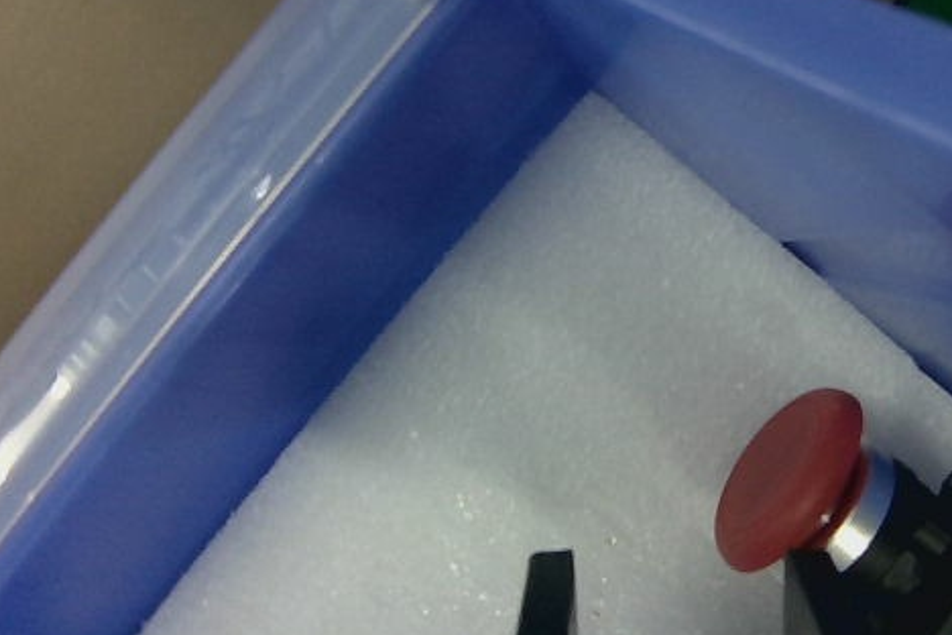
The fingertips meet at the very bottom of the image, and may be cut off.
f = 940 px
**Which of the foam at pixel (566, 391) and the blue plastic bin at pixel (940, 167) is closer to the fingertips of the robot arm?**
foam

